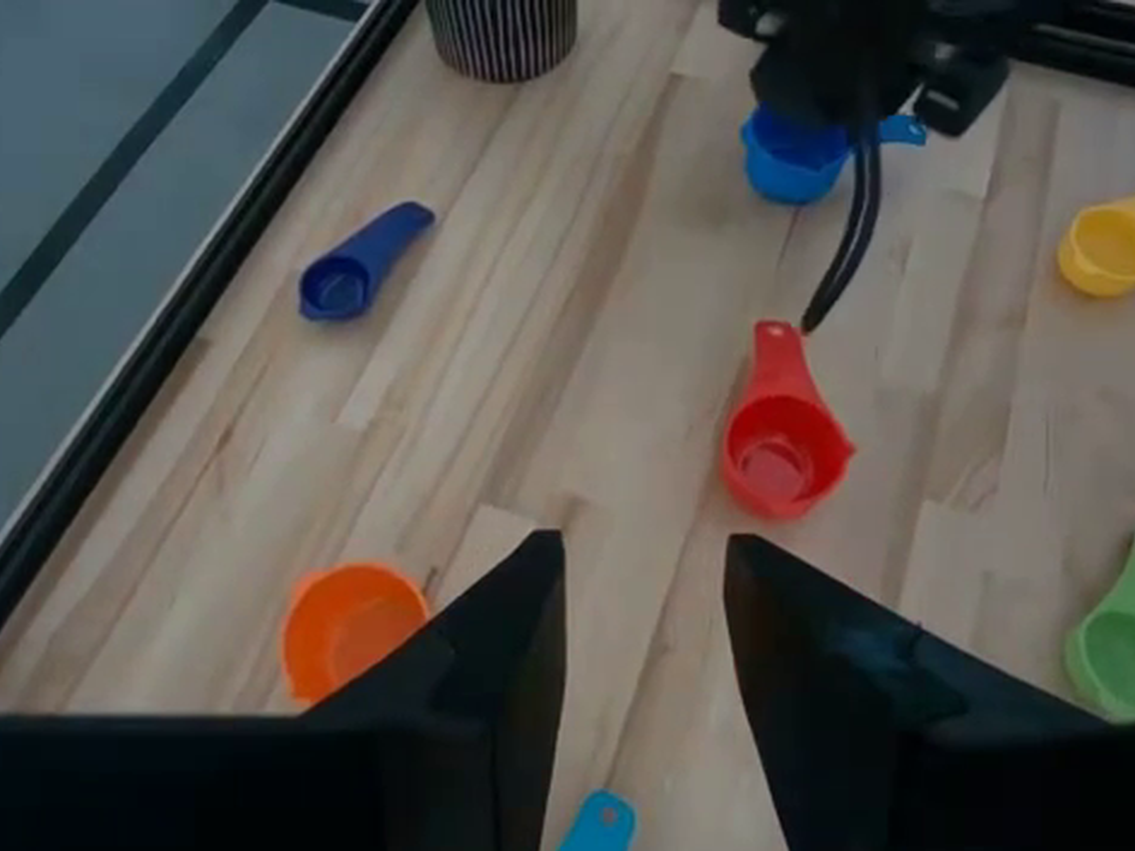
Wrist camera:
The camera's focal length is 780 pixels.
After a vertical flip of this frame, where would the orange cup seen at (x=357, y=611) appear: right or left?
=> left
True or false: from the camera, it is false that the orange cup seen at (x=357, y=611) is left of the red cup seen at (x=789, y=448)?
=> false
Suppose a haze effect is added that grows stronger toward the bottom of the picture; which of the orange cup seen at (x=357, y=611) or the red cup seen at (x=789, y=448) looks hazier?
=> the orange cup
